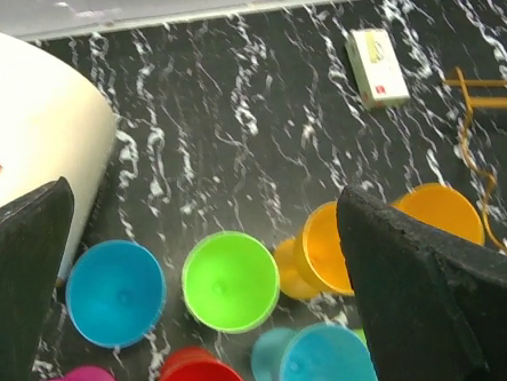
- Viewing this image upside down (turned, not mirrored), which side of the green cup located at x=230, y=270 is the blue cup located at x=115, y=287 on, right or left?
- right
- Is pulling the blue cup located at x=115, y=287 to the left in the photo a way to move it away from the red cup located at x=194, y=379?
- yes
